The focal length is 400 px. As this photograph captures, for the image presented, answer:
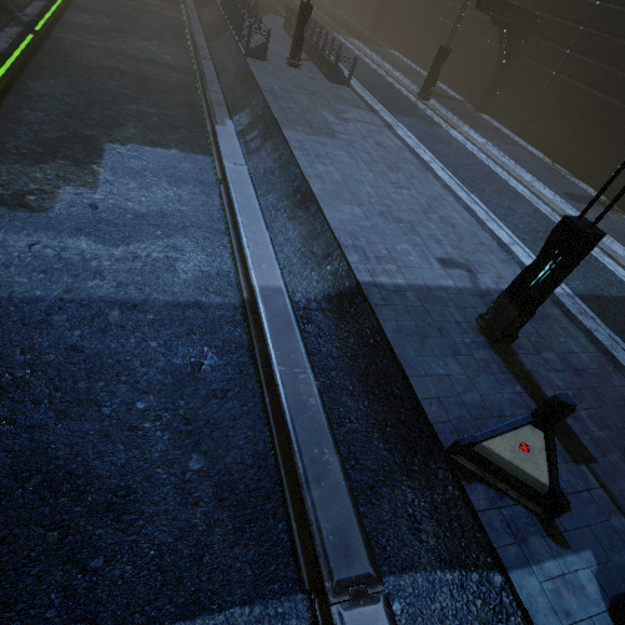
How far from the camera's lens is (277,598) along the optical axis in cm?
464

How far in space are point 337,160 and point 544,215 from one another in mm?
7490

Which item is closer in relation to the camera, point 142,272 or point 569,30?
point 142,272

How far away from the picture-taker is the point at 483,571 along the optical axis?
4.74 metres

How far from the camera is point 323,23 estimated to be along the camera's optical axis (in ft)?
110

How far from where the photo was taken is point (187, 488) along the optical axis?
5221 millimetres

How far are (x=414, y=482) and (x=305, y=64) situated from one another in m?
21.2

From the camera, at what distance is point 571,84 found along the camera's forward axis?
19443 mm

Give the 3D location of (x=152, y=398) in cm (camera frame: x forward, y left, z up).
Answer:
(601, 245, -132)

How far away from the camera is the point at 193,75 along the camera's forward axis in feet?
58.4

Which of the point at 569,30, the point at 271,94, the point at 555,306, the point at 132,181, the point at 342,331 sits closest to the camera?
the point at 342,331

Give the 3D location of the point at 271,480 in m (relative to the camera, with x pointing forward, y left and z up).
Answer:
(5.63, 0.59, -2.41)

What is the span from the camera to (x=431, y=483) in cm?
553

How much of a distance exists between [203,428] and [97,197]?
21.5 feet

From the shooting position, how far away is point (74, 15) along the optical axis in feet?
63.2

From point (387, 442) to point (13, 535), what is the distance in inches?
192

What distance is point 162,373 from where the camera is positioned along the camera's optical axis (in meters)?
6.37

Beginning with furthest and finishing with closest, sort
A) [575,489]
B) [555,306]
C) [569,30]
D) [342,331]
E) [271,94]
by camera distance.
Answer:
1. [569,30]
2. [271,94]
3. [555,306]
4. [342,331]
5. [575,489]

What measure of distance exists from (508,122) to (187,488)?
997 inches

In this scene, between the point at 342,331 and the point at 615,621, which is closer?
the point at 615,621

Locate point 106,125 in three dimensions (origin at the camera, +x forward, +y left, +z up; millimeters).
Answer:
(12028, 6258, 5662)

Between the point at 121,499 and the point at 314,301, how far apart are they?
16.3 ft
